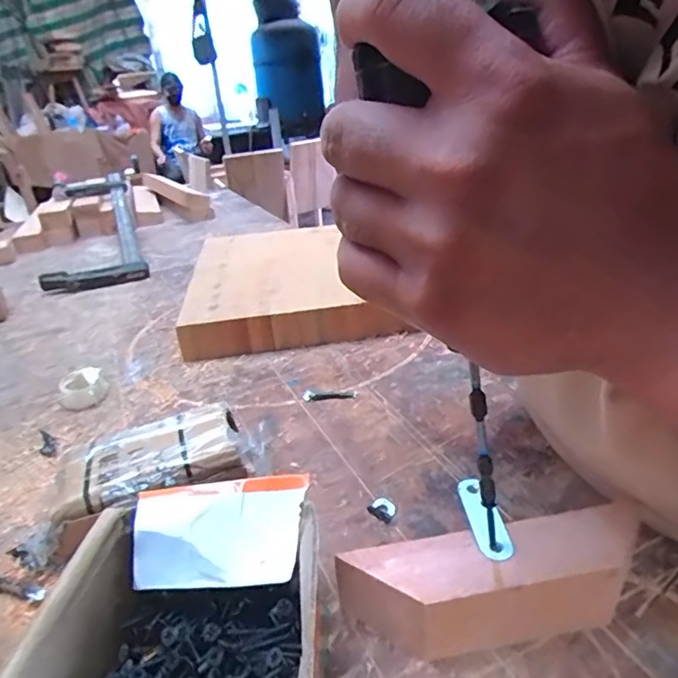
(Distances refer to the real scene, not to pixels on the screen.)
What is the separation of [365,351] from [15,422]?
0.324 m

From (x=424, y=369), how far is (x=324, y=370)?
9.3 centimetres

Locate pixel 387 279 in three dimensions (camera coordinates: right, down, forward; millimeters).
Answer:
(15, -19, 166)

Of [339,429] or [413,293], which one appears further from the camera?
[339,429]

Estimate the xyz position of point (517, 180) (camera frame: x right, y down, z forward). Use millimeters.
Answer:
(46, -41, 136)

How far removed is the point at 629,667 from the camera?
239 mm

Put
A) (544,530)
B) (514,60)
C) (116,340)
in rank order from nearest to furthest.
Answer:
(514,60)
(544,530)
(116,340)

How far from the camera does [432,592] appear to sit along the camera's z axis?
236 mm

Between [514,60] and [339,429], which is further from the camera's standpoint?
[339,429]

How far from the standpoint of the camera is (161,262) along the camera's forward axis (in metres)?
0.867

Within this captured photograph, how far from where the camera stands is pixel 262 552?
255mm

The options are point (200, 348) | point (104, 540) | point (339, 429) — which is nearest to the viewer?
point (104, 540)

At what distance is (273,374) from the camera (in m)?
0.508

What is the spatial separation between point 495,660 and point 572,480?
0.457 feet

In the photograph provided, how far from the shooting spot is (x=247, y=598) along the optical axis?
24.8 cm

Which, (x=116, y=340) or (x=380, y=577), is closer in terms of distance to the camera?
(x=380, y=577)

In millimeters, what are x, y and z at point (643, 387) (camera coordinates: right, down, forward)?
(94, 15, 165)

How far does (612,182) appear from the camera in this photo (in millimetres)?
139

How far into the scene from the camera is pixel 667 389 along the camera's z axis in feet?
0.526

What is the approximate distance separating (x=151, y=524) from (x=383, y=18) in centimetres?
22.9

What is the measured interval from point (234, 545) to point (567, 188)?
211 mm

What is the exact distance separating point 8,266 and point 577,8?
3.350 ft

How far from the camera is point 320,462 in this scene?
1.262 feet
